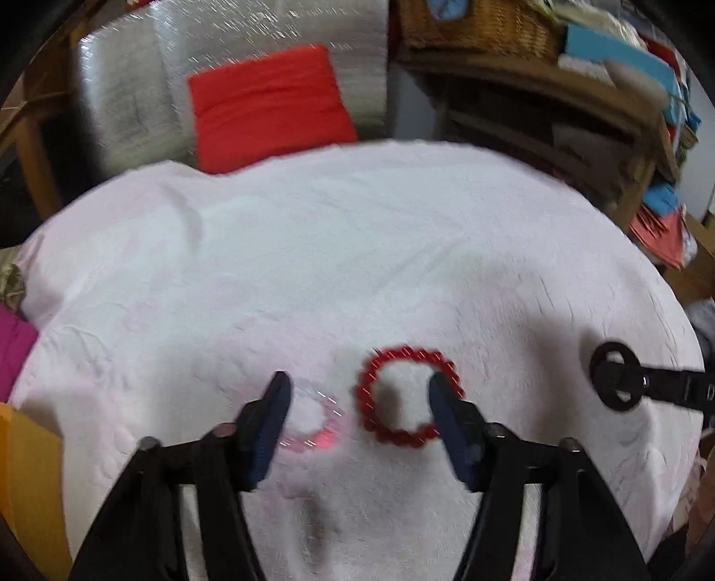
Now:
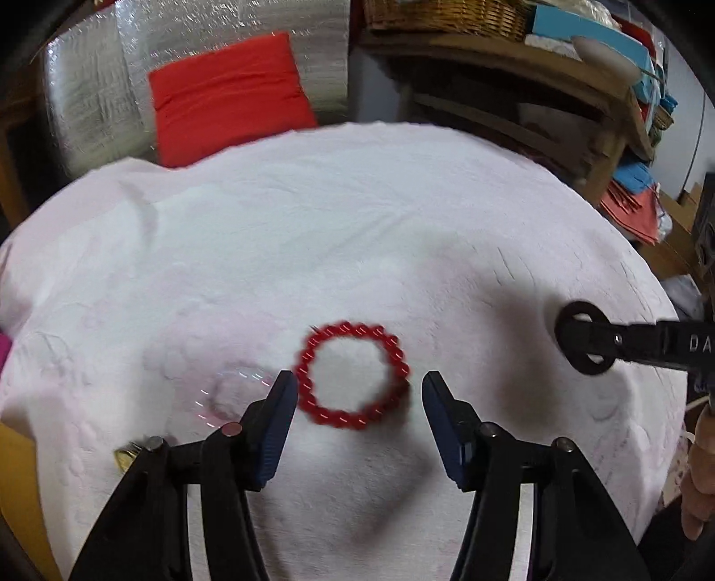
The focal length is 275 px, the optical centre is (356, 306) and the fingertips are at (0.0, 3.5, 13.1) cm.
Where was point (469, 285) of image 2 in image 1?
[515, 313]
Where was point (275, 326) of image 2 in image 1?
[336, 346]
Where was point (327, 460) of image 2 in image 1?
[387, 476]
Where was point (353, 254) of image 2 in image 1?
[410, 278]
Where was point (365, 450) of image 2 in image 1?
[423, 467]
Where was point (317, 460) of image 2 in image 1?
[377, 476]
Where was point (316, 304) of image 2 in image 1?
[377, 326]
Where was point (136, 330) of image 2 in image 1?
[184, 337]
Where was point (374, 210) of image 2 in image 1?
[425, 233]
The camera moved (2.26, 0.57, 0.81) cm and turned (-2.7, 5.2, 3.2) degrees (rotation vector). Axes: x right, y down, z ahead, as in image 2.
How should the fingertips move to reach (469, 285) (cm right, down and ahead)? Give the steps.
In image 1: (515, 313)
Lens distortion: too large to triangulate
Depth by eye: about 18.4 cm
Right of the camera: about 8.0 cm
Down from the camera: about -1.5 cm
Offset = (right, down, depth) - fingertips = (8.0, -1.5, 18.4) - (0.0, 3.5, 13.1) = (8.0, -5.0, 5.3) cm
If I closed now, would that point be between the fingertips? no
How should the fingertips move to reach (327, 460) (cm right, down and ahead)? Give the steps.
In image 1: (387, 476)
Lens distortion: too large to triangulate
Depth by eye: about 11.7 cm
Right of the camera: about -1.4 cm
Down from the camera: about 7.4 cm
Offset = (right, down, depth) - fingertips = (-1.4, 7.4, 11.7) - (0.0, 3.5, 13.1) = (-1.4, 3.9, -1.4) cm
If I closed now, would that point be between the fingertips? no
